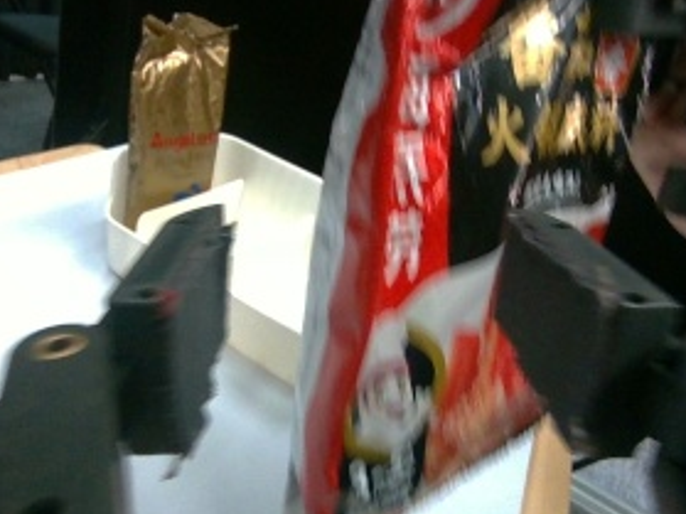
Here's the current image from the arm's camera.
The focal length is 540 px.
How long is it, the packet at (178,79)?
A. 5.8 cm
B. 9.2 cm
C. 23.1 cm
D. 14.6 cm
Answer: D
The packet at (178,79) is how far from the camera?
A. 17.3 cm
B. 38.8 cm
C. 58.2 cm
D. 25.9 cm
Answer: B
